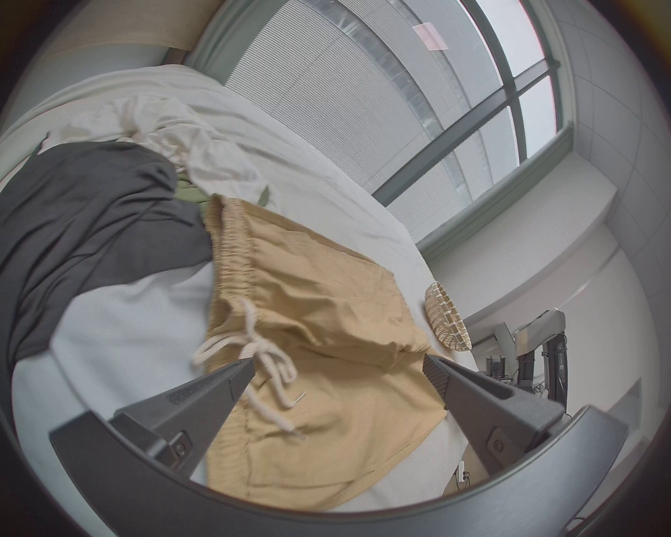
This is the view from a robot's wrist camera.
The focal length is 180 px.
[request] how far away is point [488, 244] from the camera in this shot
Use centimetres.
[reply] roughly 159.5 cm
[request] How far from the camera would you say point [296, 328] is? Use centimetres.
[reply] roughly 16.1 cm
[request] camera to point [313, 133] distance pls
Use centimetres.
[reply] roughly 97.9 cm
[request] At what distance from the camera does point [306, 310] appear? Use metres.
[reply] roughly 0.173 m
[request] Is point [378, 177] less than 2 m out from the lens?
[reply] yes
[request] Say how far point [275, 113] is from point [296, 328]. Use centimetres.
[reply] roughly 121.4 cm
